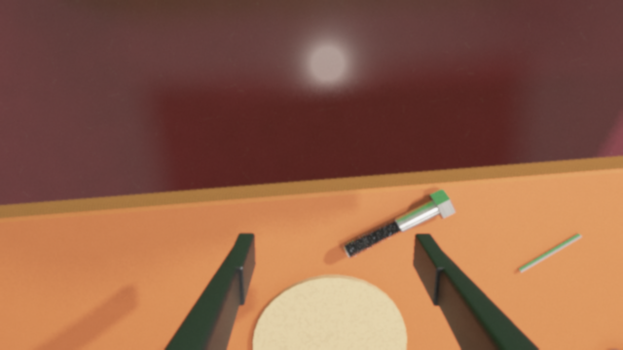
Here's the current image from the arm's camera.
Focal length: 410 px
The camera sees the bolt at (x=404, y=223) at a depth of 23.8 cm.
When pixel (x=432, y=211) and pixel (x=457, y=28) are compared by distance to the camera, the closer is pixel (x=432, y=211).
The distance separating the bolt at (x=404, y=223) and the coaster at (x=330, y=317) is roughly 8.1 cm.
